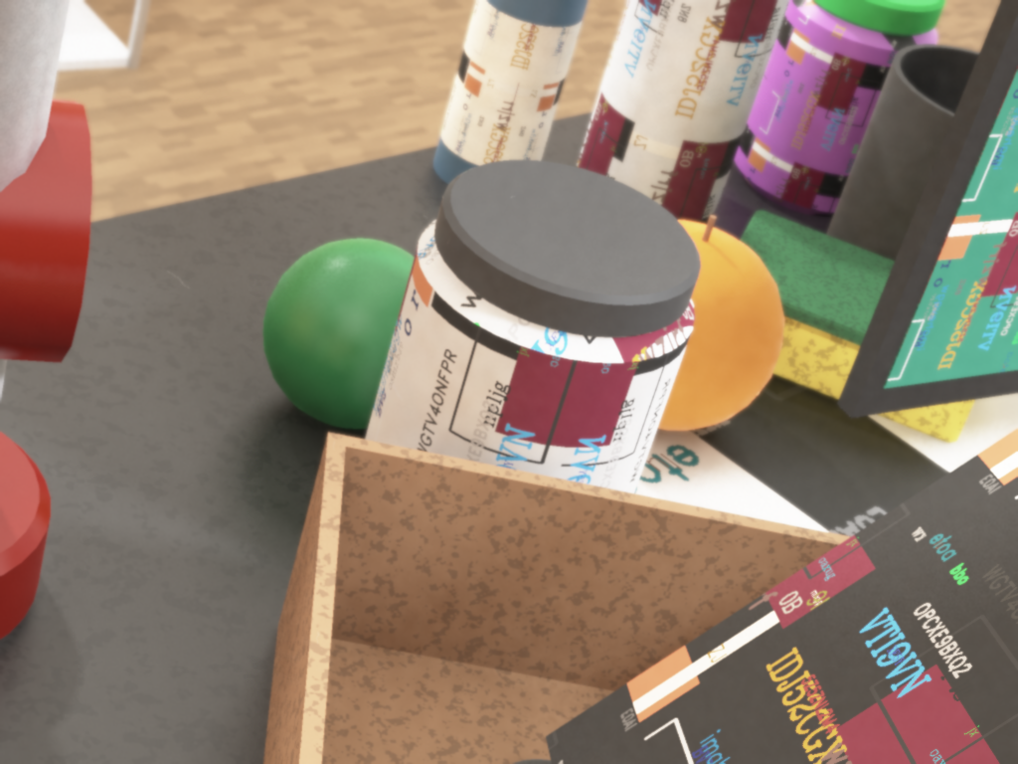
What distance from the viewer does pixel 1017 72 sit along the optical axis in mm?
664

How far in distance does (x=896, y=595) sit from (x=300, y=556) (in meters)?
0.20

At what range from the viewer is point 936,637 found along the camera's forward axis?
51.7cm

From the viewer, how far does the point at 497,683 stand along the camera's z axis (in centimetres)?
69.3

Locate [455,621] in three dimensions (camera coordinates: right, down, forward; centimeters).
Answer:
(-1.6, 7.4, 68.8)

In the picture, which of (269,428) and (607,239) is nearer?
(607,239)

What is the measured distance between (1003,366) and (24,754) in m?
0.35

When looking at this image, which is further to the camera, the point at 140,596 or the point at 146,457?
the point at 146,457

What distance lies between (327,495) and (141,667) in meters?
0.09

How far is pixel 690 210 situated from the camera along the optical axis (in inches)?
38.50

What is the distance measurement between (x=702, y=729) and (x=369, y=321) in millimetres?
248

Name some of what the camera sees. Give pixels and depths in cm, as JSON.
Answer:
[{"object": "jar", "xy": [540, 325], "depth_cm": 65.3}]

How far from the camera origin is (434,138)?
234.2 centimetres

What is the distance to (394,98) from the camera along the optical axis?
2.40 meters

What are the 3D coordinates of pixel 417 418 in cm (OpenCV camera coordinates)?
(-2.8, 1.1, 68.2)

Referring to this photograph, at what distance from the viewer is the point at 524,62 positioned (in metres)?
0.93

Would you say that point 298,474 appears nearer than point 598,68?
Yes

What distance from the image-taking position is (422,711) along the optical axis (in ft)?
2.21
